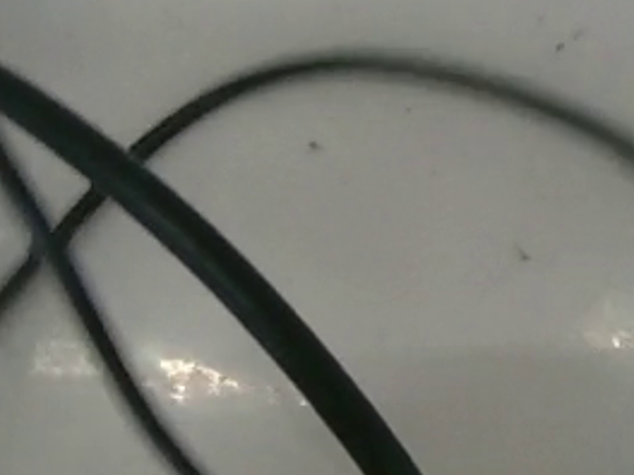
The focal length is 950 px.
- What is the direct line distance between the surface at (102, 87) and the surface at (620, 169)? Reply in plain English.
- The distance from the surface at (102, 87) to the surface at (620, 169) is 0.080 metres.
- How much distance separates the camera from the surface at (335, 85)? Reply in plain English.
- The depth of the surface at (335, 85) is 0.147 metres.
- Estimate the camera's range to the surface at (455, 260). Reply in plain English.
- The surface at (455, 260) lies at roughly 0.144 metres from the camera.
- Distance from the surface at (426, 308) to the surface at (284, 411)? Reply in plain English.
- The surface at (284, 411) and the surface at (426, 308) sit about 0.027 metres from each other.
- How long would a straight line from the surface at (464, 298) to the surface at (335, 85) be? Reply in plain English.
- The surface at (335, 85) lies at a distance from the surface at (464, 298) of about 0.038 metres.
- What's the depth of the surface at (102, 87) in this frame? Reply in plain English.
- The camera is separated from the surface at (102, 87) by 0.151 metres.
